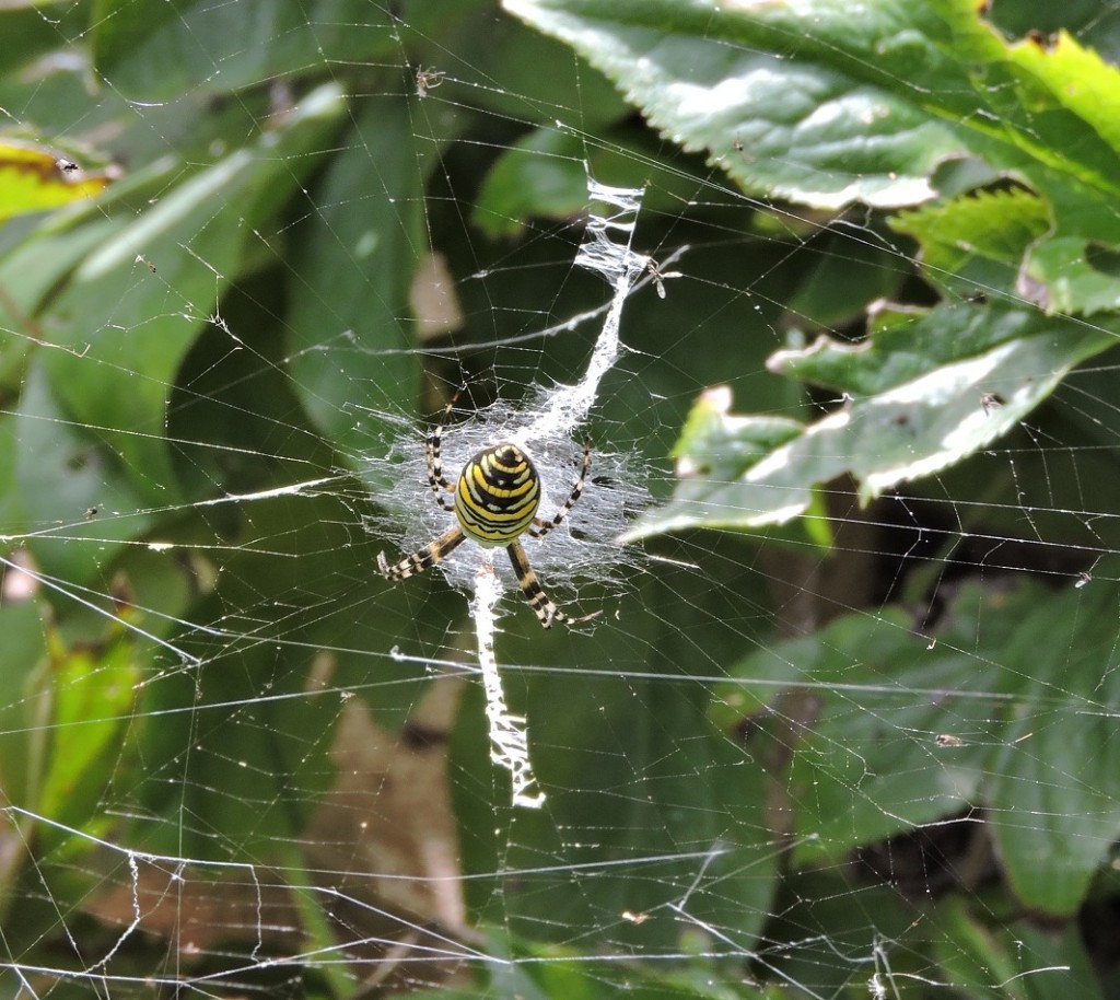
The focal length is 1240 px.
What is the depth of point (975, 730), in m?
0.118
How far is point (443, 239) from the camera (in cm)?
13.5
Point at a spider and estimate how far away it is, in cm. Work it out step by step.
Position in the image: (492, 513)
Opposite edges: (429, 437), (581, 620)
Apparent size = sqrt((581 - 429)^2 + (620 - 437)^2) = 238 px
Actual size ≈ 2.9 cm
Depth = focal length * actual size / apparent size = 1240 * 2.9 / 238 = 15.1 cm
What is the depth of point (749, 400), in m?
0.124
